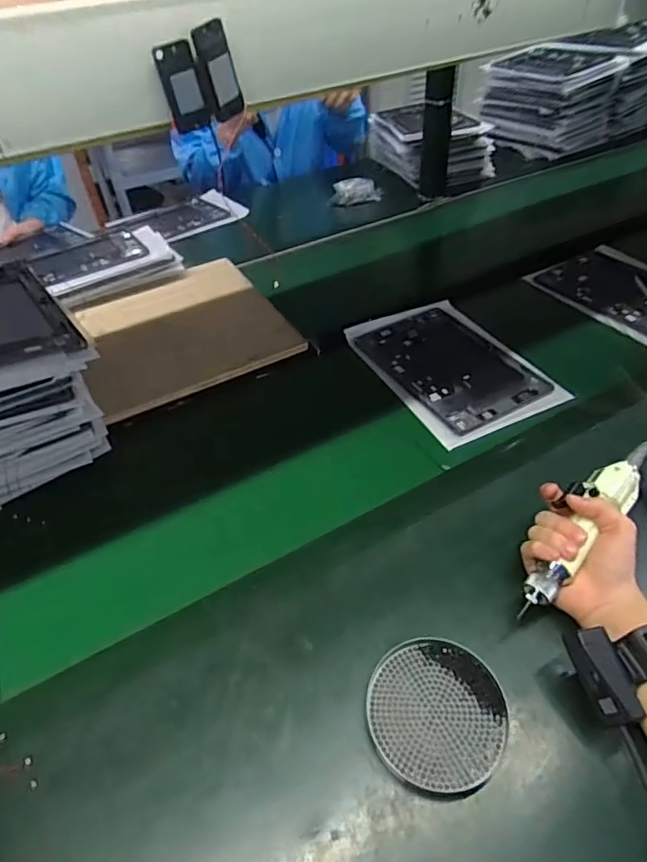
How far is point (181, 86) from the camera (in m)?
0.253
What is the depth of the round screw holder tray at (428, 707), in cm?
45.1
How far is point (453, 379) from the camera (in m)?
0.759
